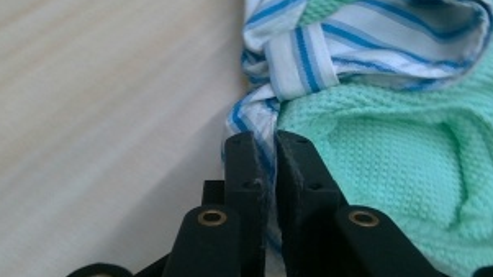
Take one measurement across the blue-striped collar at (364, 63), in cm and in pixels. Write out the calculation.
Real span ~ 7.8 cm
Edges: (241, 63), (475, 63)
Span in pixels = 475 - 241 = 234 px
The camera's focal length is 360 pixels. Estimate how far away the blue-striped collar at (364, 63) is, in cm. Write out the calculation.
Distance = focal length * real span / span in pixels = 360 * 7.8 / 234 = 12.0 cm
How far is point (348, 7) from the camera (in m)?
0.126
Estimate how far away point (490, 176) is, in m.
0.110
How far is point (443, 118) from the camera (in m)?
0.119
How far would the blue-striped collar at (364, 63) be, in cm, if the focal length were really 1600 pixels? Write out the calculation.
Distance = focal length * real span / span in pixels = 1600 * 7.8 / 234 = 53.3 cm
